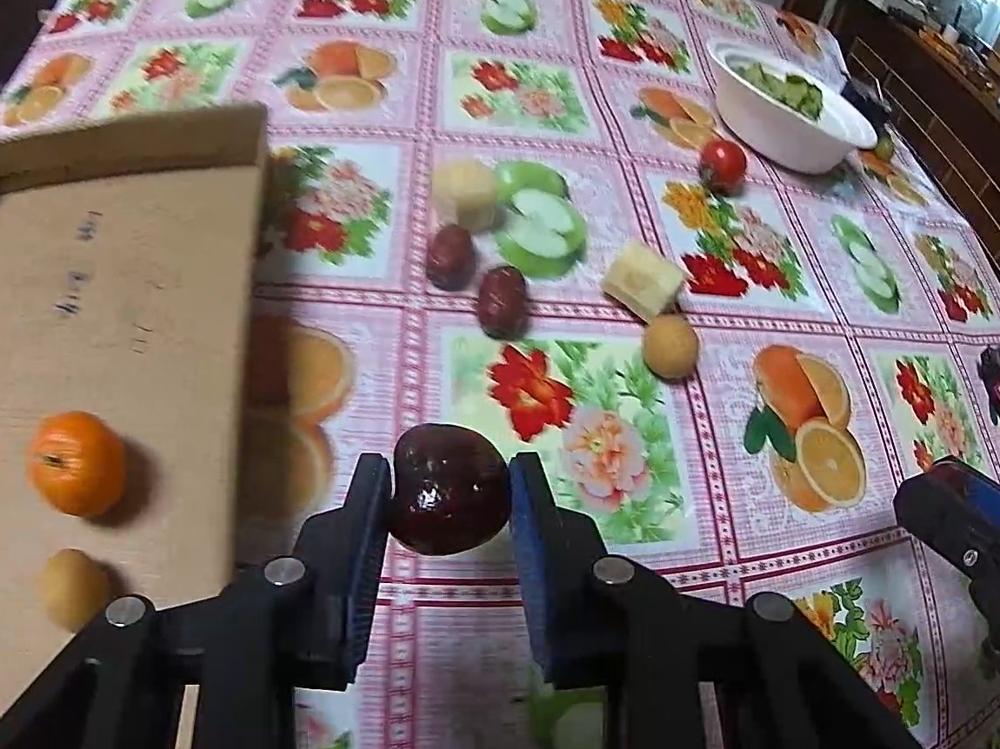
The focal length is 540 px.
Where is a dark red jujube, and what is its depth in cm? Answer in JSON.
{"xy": [446, 501], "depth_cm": 11.1}
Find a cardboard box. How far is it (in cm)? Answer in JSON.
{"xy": [127, 249], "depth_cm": 22.6}
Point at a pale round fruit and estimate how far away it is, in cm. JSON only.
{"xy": [75, 588], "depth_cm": 12.0}
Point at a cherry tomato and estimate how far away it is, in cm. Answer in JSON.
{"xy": [723, 164], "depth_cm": 28.4}
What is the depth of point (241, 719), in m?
0.048
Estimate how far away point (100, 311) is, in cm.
20.3
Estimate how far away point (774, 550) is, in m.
0.174
